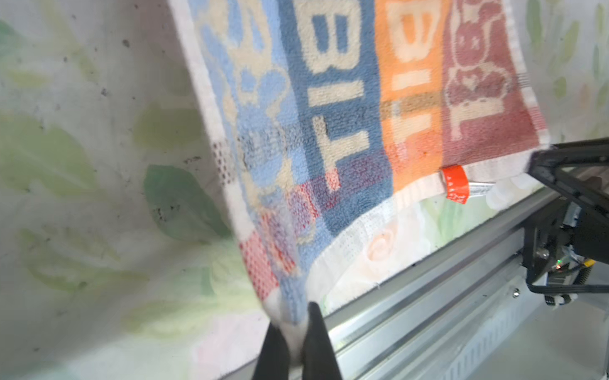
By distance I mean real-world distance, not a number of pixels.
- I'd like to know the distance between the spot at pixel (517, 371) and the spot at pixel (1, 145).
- My estimate is 19 inches.
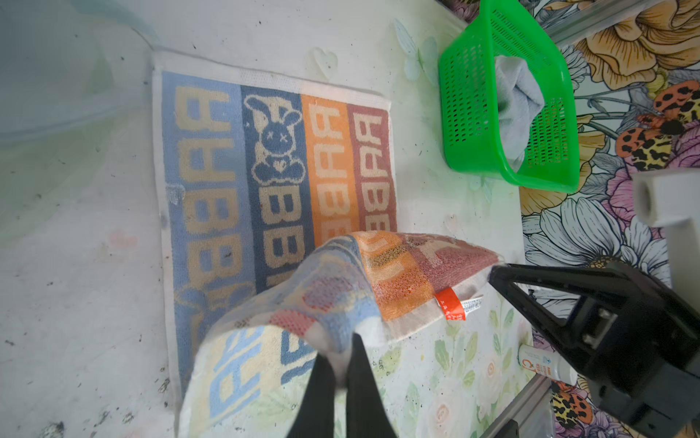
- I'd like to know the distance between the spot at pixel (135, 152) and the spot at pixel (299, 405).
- My estimate is 10 inches.
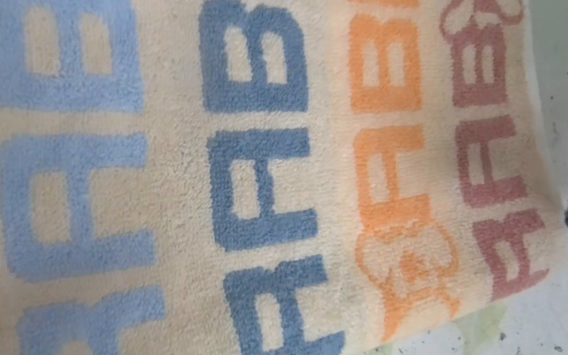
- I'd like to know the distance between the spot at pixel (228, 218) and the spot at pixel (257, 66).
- My estimate is 2 inches.
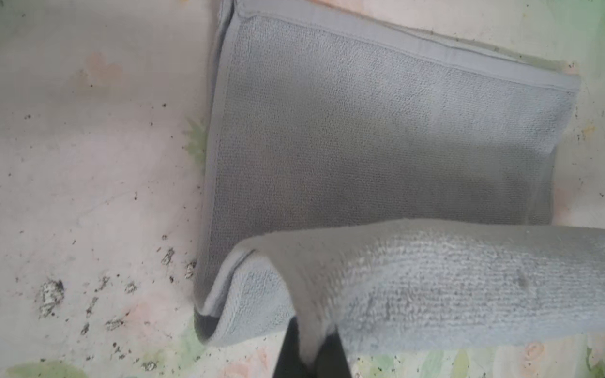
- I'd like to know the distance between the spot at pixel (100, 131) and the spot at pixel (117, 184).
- My estimate is 1 inch.
